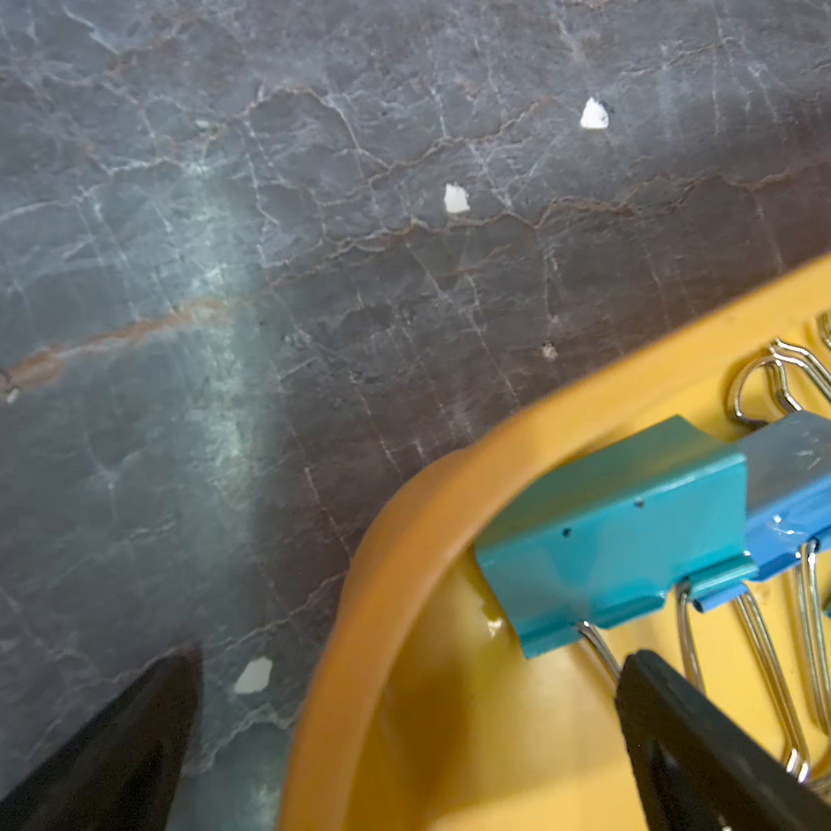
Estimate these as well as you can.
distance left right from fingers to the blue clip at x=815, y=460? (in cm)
right: 9.5 centimetres

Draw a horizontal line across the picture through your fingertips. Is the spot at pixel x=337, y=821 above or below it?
below

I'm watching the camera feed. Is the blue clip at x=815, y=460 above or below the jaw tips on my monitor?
above

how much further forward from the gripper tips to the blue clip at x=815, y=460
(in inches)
1.2 inches

